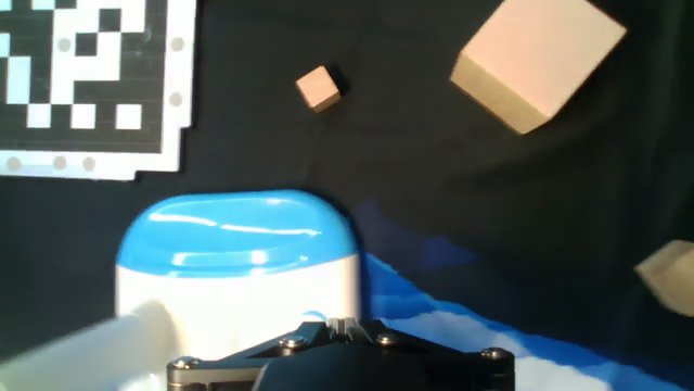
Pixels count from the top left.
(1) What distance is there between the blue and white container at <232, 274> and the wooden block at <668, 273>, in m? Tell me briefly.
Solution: Roughly 0.256 m in a straight line.
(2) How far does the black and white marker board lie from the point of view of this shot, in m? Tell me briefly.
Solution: The depth is 0.347 m.
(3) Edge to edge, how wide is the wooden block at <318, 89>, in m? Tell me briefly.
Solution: Roughly 0.021 m.
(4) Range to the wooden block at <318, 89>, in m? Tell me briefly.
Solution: Maybe 0.313 m.
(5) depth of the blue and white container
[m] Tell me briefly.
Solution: 0.301 m or so.
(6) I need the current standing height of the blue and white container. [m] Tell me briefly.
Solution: It stands 0.034 m high.
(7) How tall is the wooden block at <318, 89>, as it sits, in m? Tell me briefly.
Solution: Its top is 0.017 m up.
